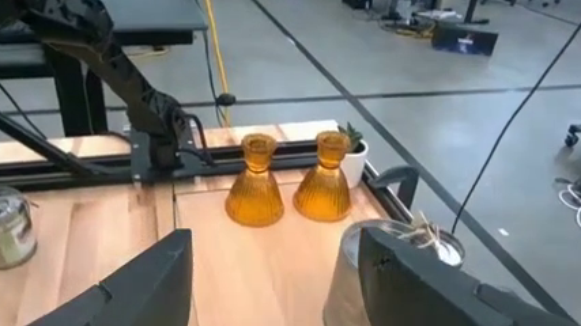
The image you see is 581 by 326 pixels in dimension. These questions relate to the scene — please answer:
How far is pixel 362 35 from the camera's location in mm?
4630

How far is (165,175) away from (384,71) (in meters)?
3.298

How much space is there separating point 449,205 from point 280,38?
8.776ft

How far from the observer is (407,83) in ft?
11.901

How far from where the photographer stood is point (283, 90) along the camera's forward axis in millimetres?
3355

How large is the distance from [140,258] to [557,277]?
2.224 metres

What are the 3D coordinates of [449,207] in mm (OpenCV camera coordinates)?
(782, 221, 2294)

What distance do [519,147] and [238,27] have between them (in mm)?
2896

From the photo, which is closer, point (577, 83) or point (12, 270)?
point (12, 270)

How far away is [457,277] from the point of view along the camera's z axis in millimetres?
81

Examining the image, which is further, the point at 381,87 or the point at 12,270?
the point at 381,87

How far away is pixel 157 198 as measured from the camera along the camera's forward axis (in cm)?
74.6

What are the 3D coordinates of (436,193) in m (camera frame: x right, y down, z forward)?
(0.745, 0.160, 2.387)

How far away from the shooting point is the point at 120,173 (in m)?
0.766

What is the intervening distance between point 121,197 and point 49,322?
0.732 m

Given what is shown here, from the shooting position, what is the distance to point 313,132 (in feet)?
3.279

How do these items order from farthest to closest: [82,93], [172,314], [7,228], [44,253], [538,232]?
[538,232] > [82,93] > [44,253] > [7,228] > [172,314]

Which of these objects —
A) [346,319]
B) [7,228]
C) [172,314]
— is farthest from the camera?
[7,228]

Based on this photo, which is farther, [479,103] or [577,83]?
[577,83]

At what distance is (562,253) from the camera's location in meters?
2.082

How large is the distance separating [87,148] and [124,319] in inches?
34.74

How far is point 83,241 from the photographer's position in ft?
2.102

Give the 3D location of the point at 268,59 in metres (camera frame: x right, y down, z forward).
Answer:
(-0.201, -0.913, 3.895)
